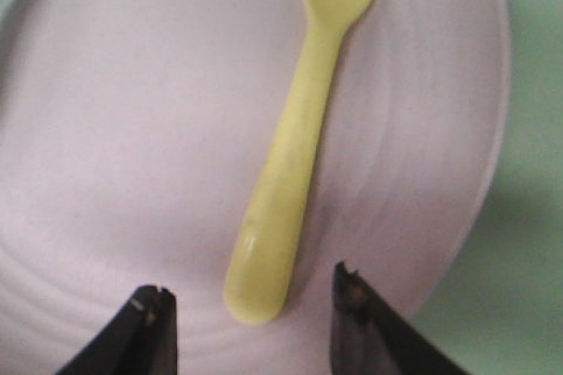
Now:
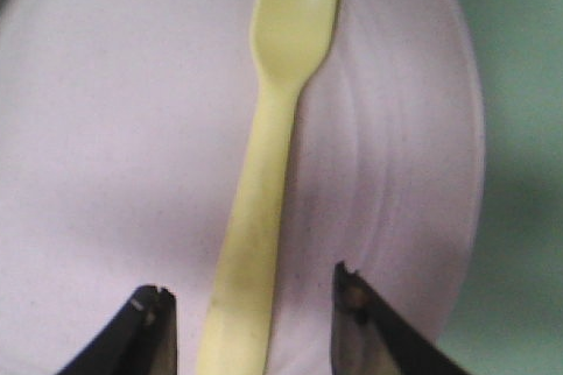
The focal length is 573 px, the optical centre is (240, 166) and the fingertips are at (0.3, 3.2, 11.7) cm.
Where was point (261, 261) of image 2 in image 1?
[295, 188]
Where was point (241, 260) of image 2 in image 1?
[278, 183]
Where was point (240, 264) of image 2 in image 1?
[277, 187]
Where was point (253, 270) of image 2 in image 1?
[288, 193]
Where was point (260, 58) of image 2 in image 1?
out of view
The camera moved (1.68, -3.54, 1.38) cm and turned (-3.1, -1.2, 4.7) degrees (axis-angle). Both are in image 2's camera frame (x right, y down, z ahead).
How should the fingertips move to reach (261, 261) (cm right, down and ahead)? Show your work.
Match in image 1: (295, 188)
Lens distortion: small
With the camera's turn undone = (295, 188) rotated by (3.1, 1.2, -4.7) degrees = (307, 152)
Disparity in y = 152 - 261 = -109 px
Pixels from centre = 152 - 166 = -14 px
Depth = (focal length · move down - pixels from centre · move ahead) / disparity = (573 · (-3.54) - (-14) · 1.38) / (-109) = (-2028.42 - (-19.32)) / (-109) = -2009.1 / (-109) = 18.4 cm
Right of the camera = (x - centre x) · depth / focal length = (261 - 240) · 18.4 / 573 = 0.7 cm
Down from the camera = (y - centre y) · depth / focal length = (261 - 166) · 18.4 / 573 = 3.1 cm
Offset = (right, down, depth) - fingertips = (0.7, 3.1, 18.4) - (0.3, 3.2, 11.7) = (0.4, -0.1, 6.7) cm
Between the fingers? no
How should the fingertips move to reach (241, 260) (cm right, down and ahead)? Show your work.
Match in image 1: (278, 183)
Lens distortion: small
With the camera's turn undone = (278, 183) rotated by (3.1, 1.2, -4.7) degrees = (290, 148)
Disparity in y = 148 - 260 = -112 px
Pixels from centre = 148 - 166 = -18 px
Depth = (focal length · move down - pixels from centre · move ahead) / disparity = (573 · (-3.54) - (-18) · 1.38) / (-112) = (-2028.42 - (-24.84)) / (-112) = -2003.58 / (-112) = 17.9 cm
Right of the camera = (x - centre x) · depth / focal length = (241 - 240) · 17.9 / 573 = 0.0 cm
Down from the camera = (y - centre y) · depth / focal length = (260 - 166) · 17.9 / 573 = 2.9 cm
Offset = (right, down, depth) - fingertips = (0.0, 2.9, 17.9) - (0.3, 3.2, 11.7) = (-0.3, -0.3, 6.2) cm
Between the fingers? no
